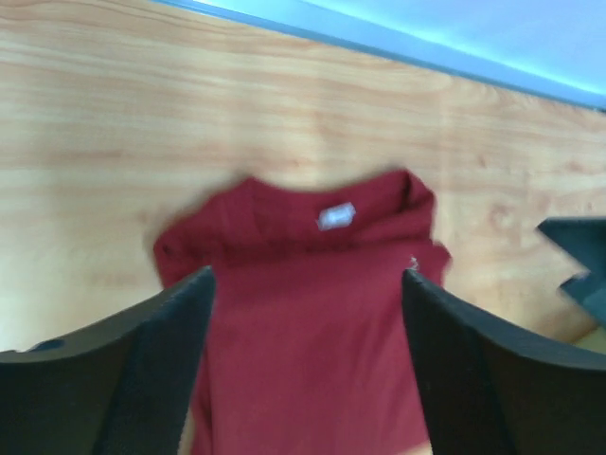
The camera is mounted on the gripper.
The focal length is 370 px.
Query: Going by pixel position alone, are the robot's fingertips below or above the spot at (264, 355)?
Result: In the frame, the robot's fingertips are above the spot at (264, 355).
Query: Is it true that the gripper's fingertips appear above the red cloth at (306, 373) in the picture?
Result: Yes.
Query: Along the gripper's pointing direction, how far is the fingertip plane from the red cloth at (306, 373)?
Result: 0.015 metres or so.
